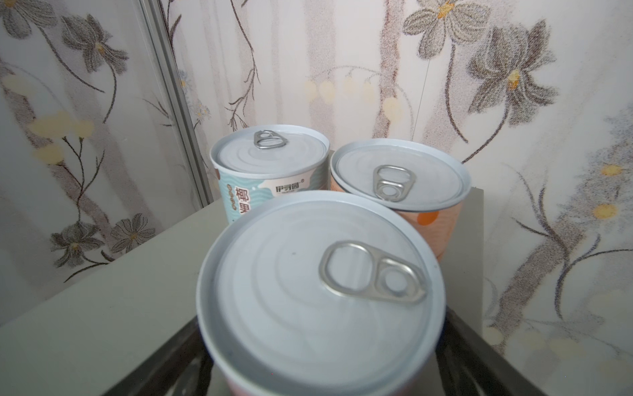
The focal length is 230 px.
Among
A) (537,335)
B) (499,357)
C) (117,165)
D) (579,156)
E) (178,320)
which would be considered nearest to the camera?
(499,357)

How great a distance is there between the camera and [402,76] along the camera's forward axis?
315 millimetres

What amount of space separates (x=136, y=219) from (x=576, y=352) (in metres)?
0.951

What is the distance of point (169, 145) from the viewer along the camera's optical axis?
64.8 centimetres

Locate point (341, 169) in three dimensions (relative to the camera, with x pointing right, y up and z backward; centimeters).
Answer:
(1.4, 1.5, -12.7)

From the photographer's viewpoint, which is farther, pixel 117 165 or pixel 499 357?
pixel 117 165

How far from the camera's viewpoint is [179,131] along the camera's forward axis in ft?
2.120

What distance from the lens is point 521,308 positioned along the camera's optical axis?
0.357 m

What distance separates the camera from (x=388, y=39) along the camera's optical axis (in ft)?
0.999

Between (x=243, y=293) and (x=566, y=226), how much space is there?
407 millimetres

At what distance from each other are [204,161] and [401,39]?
0.620 m

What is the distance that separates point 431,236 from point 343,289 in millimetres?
58

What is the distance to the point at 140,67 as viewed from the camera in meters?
0.540

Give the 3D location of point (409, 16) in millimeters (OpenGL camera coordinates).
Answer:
(119, 218, -281)

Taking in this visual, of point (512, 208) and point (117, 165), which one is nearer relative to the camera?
point (512, 208)

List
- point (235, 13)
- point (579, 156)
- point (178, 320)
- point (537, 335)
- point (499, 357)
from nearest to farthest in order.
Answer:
point (499, 357) < point (178, 320) < point (579, 156) < point (537, 335) < point (235, 13)

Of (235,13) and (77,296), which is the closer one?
(77,296)

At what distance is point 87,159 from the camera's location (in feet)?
1.707

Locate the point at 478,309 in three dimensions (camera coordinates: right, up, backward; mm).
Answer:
(91, -58, -126)

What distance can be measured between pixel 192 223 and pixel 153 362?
130 mm

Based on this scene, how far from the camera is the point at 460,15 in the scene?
25.4 cm

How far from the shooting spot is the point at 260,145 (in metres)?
0.154

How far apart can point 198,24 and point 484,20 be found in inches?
20.44
